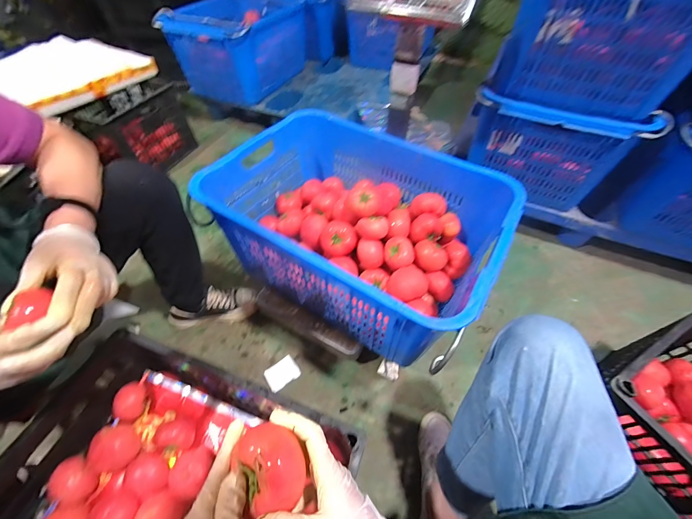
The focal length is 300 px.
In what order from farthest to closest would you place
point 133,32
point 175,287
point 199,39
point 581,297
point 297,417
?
1. point 133,32
2. point 199,39
3. point 581,297
4. point 175,287
5. point 297,417

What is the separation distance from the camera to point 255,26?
4.385 ft

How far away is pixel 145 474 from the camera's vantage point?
1.825ft

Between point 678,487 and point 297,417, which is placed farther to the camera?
point 678,487

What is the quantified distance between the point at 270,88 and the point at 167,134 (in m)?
0.604

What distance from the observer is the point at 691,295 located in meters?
0.928

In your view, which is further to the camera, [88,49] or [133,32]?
[133,32]

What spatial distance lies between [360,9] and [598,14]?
0.522 m

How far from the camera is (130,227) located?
56.4 centimetres

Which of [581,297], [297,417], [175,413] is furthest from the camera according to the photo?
[581,297]

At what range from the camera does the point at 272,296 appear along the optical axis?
85.2 centimetres

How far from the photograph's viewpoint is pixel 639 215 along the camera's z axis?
88.7 cm

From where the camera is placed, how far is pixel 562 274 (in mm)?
986

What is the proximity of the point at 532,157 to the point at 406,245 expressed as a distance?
0.560 m

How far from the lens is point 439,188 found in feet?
2.553

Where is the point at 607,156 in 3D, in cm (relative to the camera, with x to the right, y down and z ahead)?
(71.0, -28.1, 80.6)

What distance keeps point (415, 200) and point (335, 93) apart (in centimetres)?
120.2

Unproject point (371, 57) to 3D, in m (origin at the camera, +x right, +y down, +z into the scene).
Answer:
(0.147, -1.187, 1.748)

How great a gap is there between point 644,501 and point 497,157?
0.887 m

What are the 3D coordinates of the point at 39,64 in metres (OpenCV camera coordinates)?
(-1.506, -0.961, 1.463)

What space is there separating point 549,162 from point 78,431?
1355 mm

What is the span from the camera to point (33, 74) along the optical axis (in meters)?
1.416

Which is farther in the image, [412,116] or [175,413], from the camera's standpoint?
[412,116]
